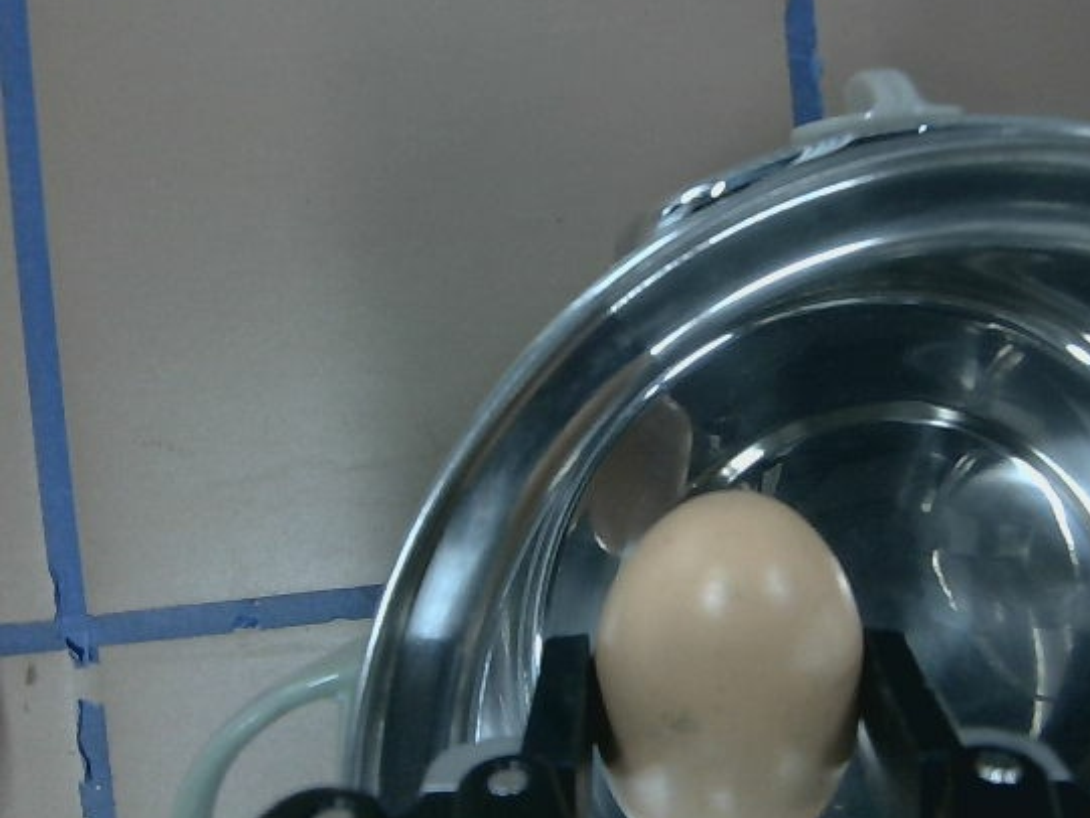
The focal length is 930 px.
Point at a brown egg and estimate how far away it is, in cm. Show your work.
Pixel: (732, 637)
Endpoints: (597, 664), (859, 664)
Size in pixels = 859 - 597 = 262 px
Actual size ~ 4.1 cm
Distance = focal length * actual size / size in pixels = 930 * 4.1 / 262 = 14.6 cm
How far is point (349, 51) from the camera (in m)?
0.275
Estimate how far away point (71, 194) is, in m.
0.274
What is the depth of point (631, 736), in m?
0.142
